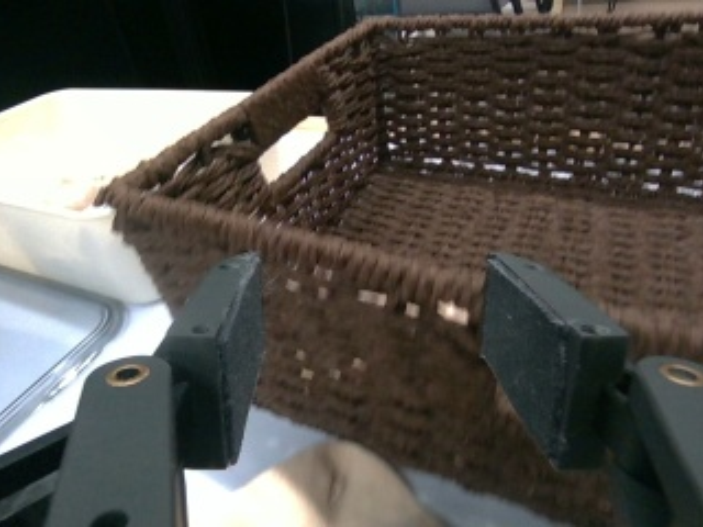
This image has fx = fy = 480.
The point at (231,154): less than 10 cm from camera?
A. No B. Yes
-> A
Is it the point at (394,490) or the point at (521,446) that's farther from the camera?
A. the point at (521,446) B. the point at (394,490)
-> B
Work out how far the point at (247,451) is from the camera's viewpoint.
A. 44 cm B. 176 cm C. 88 cm D. 22 cm
-> D
Camera distance of the point at (172,273)?
A. 19 cm B. 10 cm
-> A
am i right that the point at (31,475) is further from camera than the point at (701,167)
A. Yes B. No
-> B
Report the point-to-point distance between the point at (31,475) and the point at (521,446).
A. 15 cm B. 8 cm
-> A
